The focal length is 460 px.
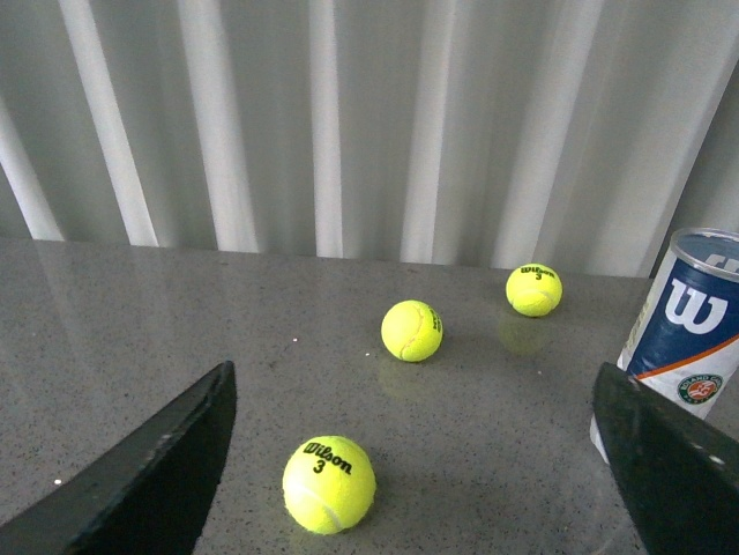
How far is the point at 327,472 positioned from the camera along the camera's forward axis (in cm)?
31.6

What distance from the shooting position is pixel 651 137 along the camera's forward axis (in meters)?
0.600

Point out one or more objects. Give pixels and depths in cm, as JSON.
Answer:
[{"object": "tennis can", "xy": [687, 335], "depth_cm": 31.4}, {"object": "Wilson ball", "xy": [329, 483], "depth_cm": 31.3}]

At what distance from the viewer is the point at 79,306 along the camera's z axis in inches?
22.40

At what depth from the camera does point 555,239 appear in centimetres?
68.8

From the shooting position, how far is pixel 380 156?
2.091ft

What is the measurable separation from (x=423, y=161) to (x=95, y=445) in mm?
491

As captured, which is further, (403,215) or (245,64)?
(403,215)

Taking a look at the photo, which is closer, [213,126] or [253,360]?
[253,360]

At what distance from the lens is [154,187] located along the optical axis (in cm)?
66.8

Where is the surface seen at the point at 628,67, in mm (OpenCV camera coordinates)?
(320, -267, 562)

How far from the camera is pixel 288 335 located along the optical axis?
54.0cm

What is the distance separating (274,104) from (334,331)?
0.312 m

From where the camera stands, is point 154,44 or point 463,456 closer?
point 463,456

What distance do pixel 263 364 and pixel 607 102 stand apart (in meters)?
0.534

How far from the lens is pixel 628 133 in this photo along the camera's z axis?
0.607 meters

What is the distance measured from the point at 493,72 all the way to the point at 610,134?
0.181m

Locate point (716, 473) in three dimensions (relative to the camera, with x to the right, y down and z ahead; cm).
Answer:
(5.2, 2.8, 6.9)
